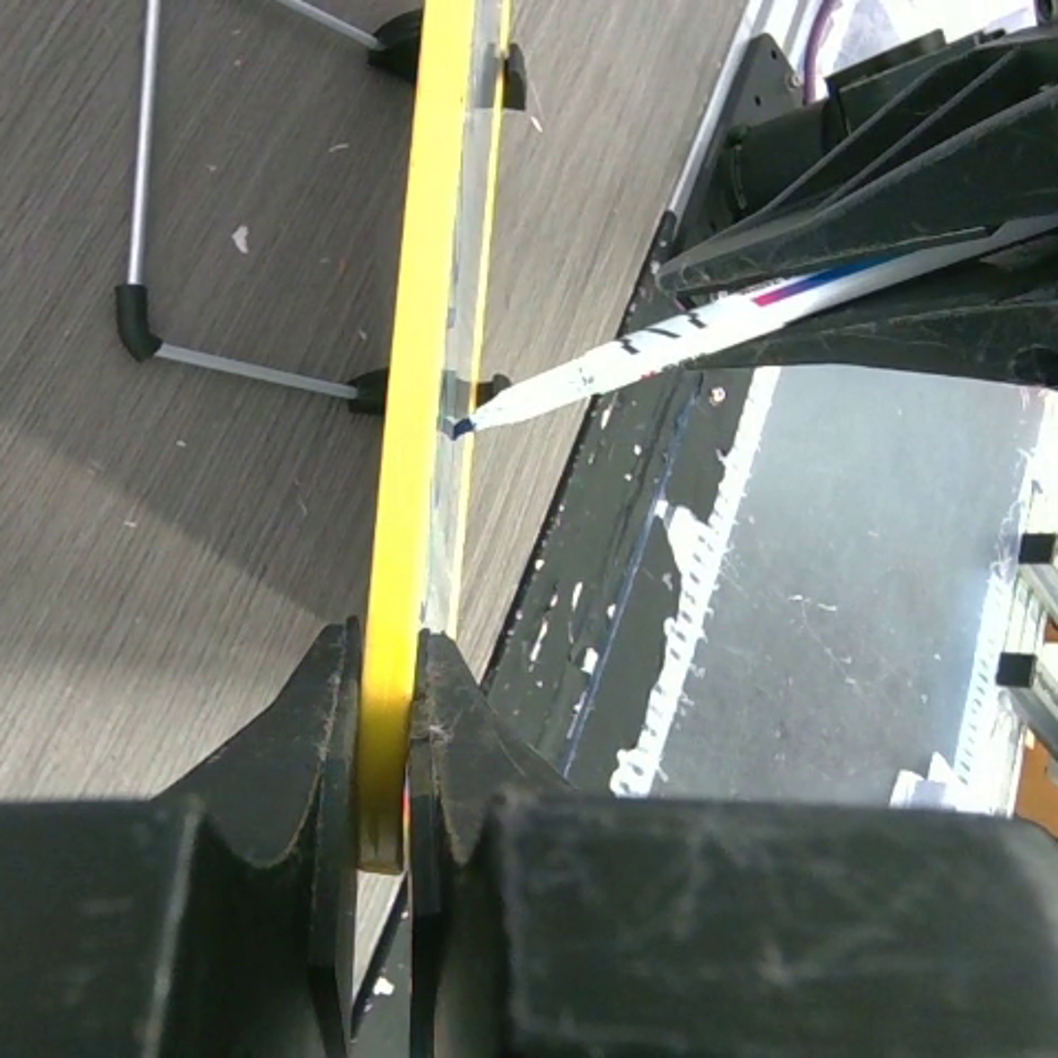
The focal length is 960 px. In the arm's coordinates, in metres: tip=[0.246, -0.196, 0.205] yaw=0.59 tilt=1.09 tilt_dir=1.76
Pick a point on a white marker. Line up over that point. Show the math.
White marker: pixel (759, 309)
Spot straight below the gripper: (25, 632)
Offset right in the picture ≈ 0.088 m
Offset up in the picture ≈ 0.068 m
Picture right, in the arm's axes = (cos(yaw), sin(yaw)) = (cos(0.59), sin(0.59)) = (0.831, 0.556)
Picture up, in the arm's axes = (-sin(yaw), cos(yaw)) = (-0.556, 0.831)
Move = offset right × picture right + offset up × picture up = 0.088 × (0.831, 0.556) + 0.068 × (-0.556, 0.831) = (0.035, 0.105) m
Target = tip + move = (0.246, -0.196) + (0.035, 0.105) = (0.281, -0.091) m
Distance to move = √(0.035² + 0.105²) = 0.111 m
Lined up to begin with (within 0.02 m)? 0.111 ≥ 0.02, so no
